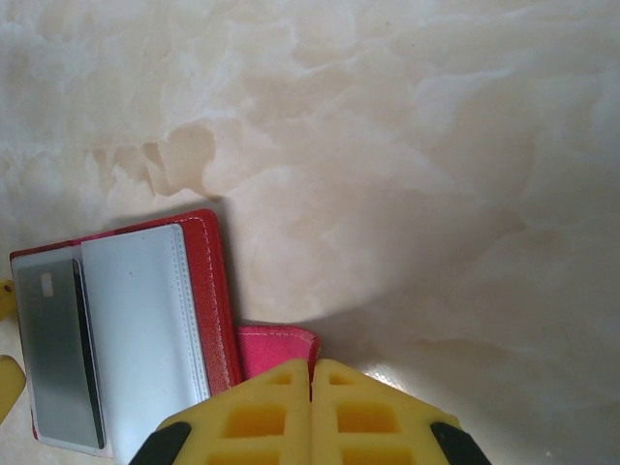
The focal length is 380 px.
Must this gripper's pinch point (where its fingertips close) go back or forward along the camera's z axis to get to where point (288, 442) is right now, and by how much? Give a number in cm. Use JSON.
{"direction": "back", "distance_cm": 3.4}

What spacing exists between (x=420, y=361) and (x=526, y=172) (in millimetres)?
53

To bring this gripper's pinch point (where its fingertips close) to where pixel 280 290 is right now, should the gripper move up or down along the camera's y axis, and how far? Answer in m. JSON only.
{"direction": "up", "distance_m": 0.018}

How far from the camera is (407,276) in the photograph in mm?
100

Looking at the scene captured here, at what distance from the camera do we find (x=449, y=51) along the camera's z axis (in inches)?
3.56

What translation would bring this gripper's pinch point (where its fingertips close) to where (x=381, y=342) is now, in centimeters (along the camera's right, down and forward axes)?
(1.9, -0.6, 1.2)

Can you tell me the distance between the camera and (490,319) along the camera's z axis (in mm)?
90

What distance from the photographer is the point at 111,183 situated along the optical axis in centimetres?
16.5

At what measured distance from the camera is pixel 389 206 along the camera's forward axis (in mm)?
101

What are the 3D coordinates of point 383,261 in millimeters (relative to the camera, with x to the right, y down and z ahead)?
(20, 7, 103)

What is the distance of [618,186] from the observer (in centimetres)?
7.6

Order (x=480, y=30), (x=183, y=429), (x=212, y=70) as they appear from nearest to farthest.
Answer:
(x=183, y=429), (x=480, y=30), (x=212, y=70)

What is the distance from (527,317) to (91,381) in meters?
0.17

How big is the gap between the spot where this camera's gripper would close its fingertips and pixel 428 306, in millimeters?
35

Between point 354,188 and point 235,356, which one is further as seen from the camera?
point 235,356

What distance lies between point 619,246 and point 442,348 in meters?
0.04

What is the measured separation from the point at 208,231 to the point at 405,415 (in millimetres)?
85

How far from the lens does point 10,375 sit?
0.14 metres

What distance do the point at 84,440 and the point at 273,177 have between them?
0.503ft

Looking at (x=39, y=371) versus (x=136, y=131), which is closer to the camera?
(x=136, y=131)

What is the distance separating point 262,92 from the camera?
120 millimetres

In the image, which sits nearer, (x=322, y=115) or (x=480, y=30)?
(x=480, y=30)

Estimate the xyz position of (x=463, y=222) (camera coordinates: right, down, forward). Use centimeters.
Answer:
(3.7, -0.3, 9.2)

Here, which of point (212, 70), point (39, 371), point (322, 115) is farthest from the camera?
point (39, 371)

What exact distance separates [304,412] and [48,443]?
0.645ft

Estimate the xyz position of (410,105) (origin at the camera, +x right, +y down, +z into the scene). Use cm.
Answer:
(2.5, -3.3, 9.6)

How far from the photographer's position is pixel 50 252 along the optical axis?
177mm
